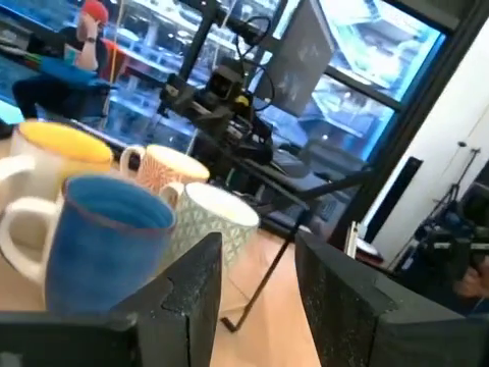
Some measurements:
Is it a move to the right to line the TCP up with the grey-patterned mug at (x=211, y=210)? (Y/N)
N
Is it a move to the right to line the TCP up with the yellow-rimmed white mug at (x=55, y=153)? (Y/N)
N
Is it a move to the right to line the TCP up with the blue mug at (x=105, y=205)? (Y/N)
N
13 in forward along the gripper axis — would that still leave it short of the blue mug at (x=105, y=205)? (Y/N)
N
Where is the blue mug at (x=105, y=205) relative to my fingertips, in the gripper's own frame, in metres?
0.110 m to the left, then 0.051 m down, then 0.152 m forward
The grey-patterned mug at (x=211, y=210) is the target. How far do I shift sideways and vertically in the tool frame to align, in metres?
0.027 m to the left, then 0.085 m down
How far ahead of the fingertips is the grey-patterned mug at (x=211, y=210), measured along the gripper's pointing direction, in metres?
about 0.218 m
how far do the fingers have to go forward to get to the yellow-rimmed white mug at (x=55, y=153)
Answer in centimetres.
about 18.2 cm
